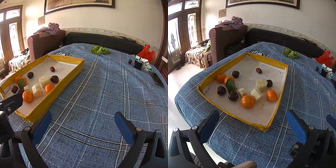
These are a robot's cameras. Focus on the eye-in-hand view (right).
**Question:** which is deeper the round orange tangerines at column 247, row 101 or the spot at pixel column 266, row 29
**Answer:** the spot at pixel column 266, row 29

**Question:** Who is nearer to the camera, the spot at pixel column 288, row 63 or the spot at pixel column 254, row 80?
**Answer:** the spot at pixel column 254, row 80

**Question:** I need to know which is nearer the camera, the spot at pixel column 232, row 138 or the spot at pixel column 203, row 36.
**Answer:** the spot at pixel column 232, row 138

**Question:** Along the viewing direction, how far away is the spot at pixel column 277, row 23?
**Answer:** 130.5 centimeters

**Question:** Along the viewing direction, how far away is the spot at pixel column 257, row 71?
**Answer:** 33.6 centimeters

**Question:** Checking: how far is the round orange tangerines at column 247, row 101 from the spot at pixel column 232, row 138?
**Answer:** 9.8 centimeters

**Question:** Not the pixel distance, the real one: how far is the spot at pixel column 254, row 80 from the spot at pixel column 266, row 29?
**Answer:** 175.9 centimeters

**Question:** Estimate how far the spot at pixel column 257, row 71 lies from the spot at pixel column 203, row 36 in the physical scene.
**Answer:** 339.4 centimeters

